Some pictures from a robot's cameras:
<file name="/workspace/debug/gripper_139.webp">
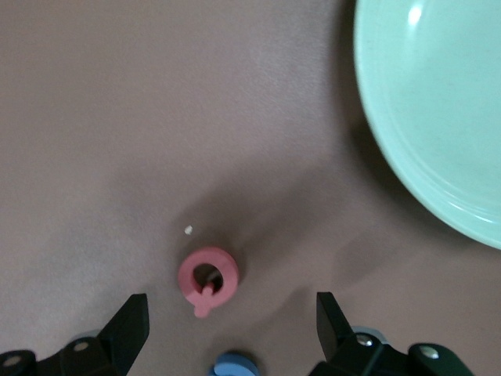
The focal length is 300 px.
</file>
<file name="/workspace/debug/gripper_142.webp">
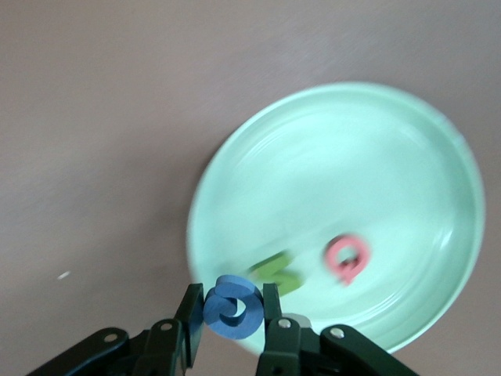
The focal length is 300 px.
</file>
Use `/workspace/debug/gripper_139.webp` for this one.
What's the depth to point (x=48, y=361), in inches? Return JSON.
{"estimate_in": 4.1}
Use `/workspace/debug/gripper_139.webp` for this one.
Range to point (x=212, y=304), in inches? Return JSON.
{"estimate_in": 6.8}
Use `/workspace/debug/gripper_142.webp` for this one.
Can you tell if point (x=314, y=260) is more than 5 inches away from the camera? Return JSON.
{"estimate": true}
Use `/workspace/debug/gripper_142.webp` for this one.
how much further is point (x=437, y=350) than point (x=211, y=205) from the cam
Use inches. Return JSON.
{"estimate_in": 2.2}
